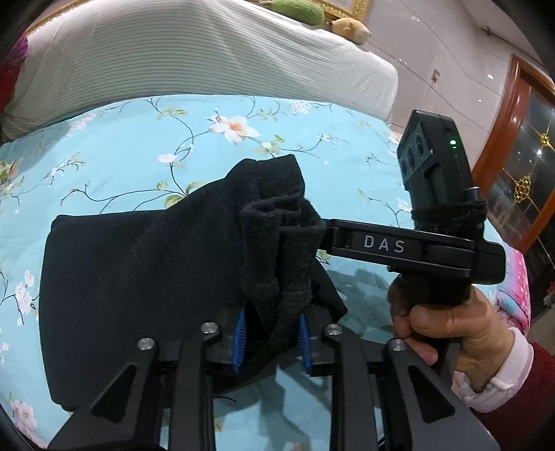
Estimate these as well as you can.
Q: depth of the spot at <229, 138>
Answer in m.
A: About 0.387 m
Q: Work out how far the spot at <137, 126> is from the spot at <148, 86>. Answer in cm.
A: About 15.4 cm
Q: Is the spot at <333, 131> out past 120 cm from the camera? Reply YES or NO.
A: NO
